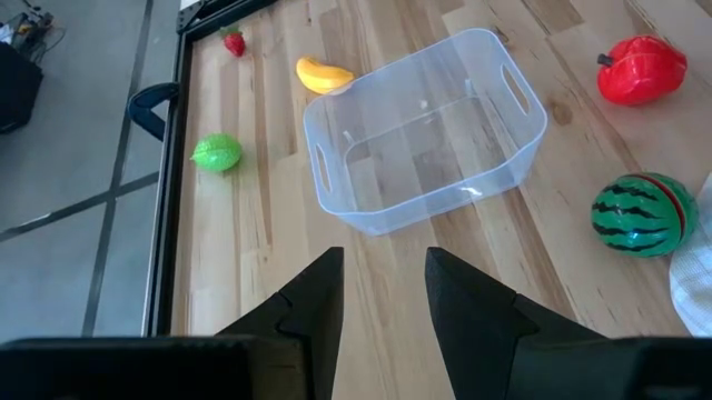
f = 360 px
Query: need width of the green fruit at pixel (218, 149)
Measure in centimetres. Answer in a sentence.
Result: A grasp on the green fruit at pixel (218, 149) requires a jaw opening of about 5.4 cm.
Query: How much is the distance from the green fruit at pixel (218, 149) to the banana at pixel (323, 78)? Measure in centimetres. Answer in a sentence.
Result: The actual distance between the green fruit at pixel (218, 149) and the banana at pixel (323, 78) is close to 16.0 cm.
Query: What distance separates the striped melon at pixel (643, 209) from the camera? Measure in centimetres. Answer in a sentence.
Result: By my estimate, the striped melon at pixel (643, 209) is 24.8 cm from the camera.
